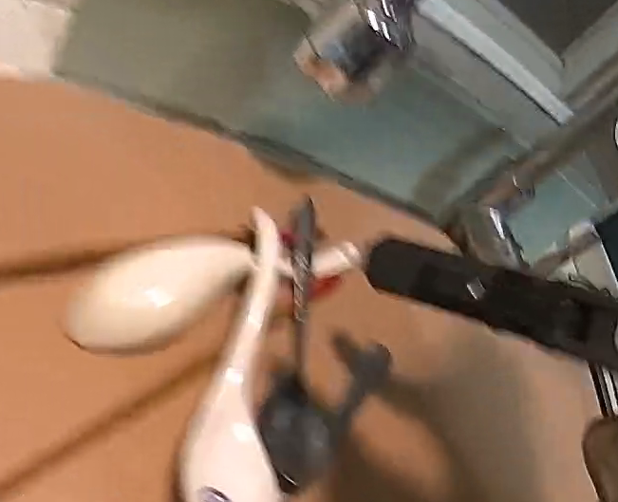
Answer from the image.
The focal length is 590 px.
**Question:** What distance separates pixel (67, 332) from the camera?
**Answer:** about 211 millimeters

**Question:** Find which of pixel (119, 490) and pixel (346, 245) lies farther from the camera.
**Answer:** pixel (346, 245)

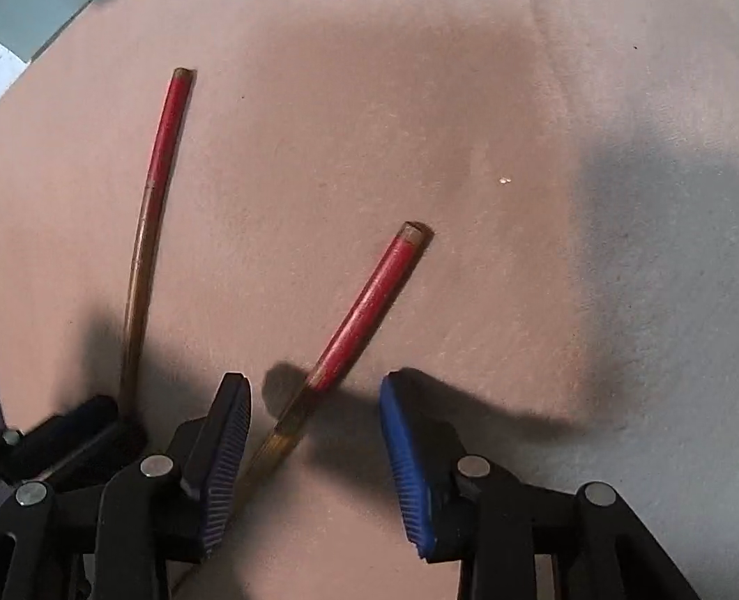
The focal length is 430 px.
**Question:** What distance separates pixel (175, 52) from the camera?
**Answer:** about 139 millimeters

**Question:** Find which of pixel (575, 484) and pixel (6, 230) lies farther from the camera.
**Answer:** pixel (6, 230)

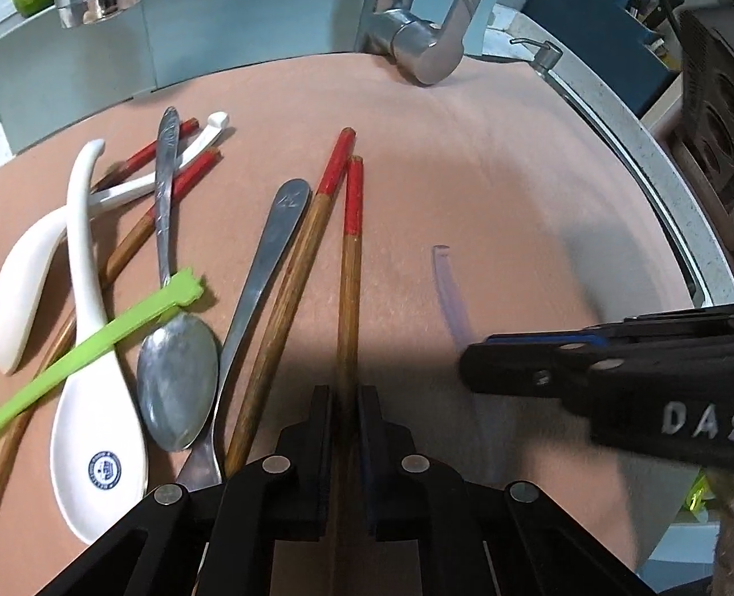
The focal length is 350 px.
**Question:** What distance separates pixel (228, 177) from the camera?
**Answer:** about 148 millimeters

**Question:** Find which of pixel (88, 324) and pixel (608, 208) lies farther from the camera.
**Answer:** pixel (608, 208)

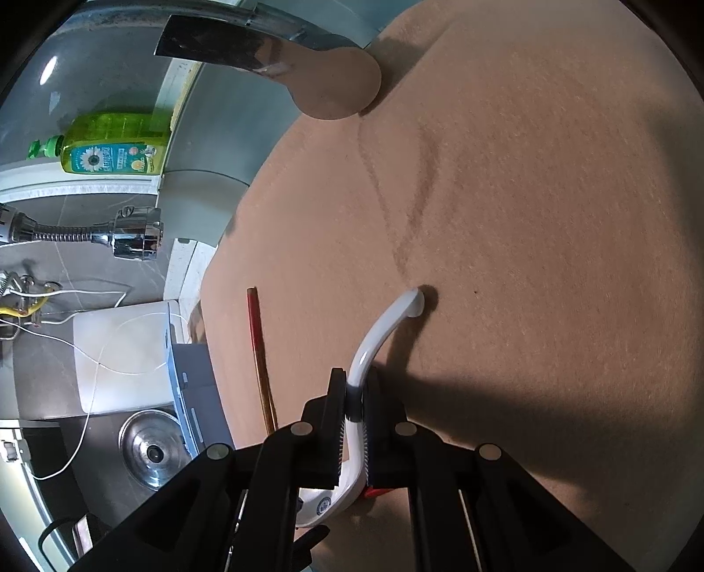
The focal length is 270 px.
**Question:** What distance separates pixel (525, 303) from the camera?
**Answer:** about 73 millimeters

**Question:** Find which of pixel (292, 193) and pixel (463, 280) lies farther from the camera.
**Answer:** pixel (292, 193)

